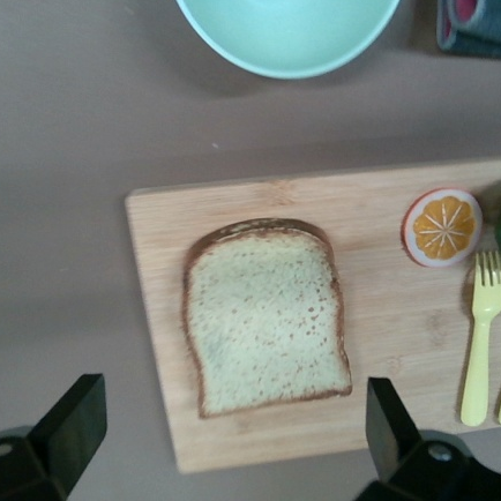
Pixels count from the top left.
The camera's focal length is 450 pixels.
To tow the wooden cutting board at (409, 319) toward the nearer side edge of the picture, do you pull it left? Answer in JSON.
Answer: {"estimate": "no"}
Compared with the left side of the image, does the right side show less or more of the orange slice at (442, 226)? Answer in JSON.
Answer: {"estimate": "more"}
